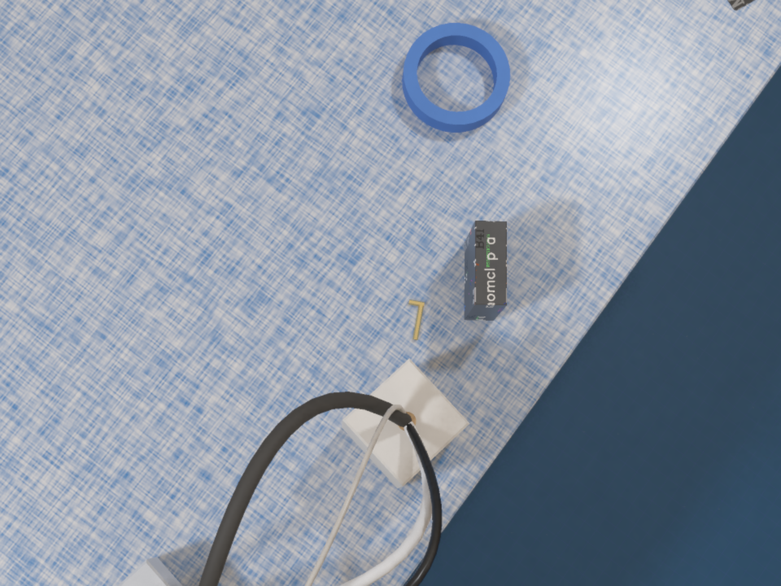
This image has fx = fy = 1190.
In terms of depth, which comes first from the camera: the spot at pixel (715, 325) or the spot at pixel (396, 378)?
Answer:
The spot at pixel (396, 378)
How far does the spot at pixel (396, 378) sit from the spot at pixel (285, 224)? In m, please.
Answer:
0.21 m
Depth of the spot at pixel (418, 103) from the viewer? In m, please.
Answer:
1.12 m
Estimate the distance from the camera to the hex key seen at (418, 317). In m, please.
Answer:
1.10 m
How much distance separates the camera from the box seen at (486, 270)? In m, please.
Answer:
1.03 m
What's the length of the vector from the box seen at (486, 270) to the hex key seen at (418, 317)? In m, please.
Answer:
0.10 m
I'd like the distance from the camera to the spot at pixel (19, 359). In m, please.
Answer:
1.08 m
